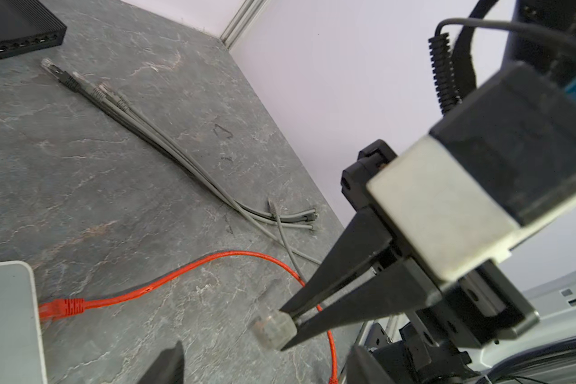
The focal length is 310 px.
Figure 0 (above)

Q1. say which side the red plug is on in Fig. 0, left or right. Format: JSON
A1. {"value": "left"}

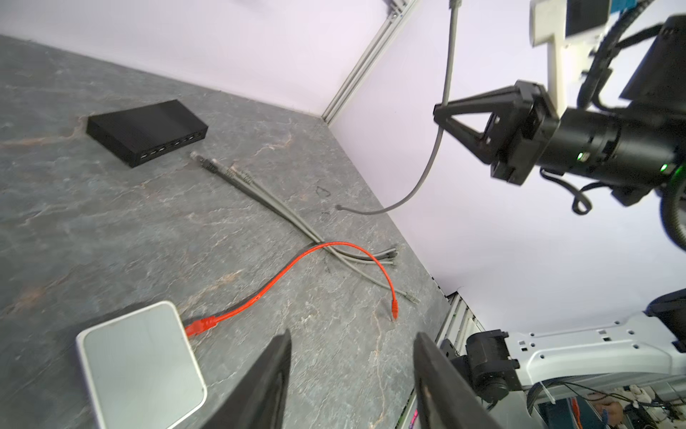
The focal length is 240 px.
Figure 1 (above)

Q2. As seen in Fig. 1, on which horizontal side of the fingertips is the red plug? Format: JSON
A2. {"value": "left"}

